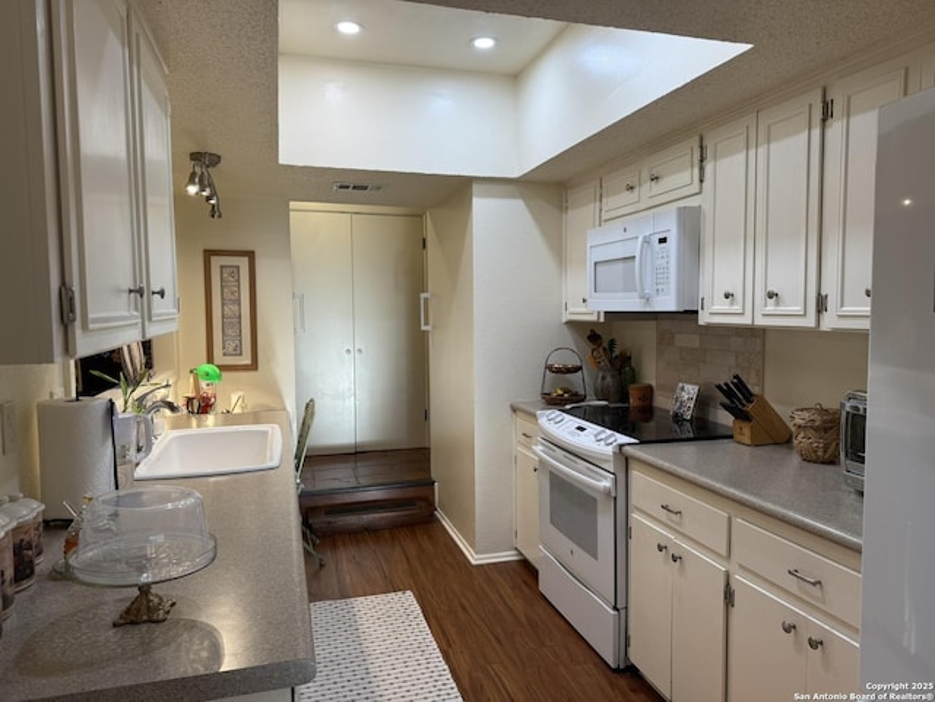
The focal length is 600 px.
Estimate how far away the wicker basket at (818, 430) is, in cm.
200.4
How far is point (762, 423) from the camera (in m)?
2.287
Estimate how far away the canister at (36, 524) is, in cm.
123.0
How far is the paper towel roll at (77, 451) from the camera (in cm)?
153.9
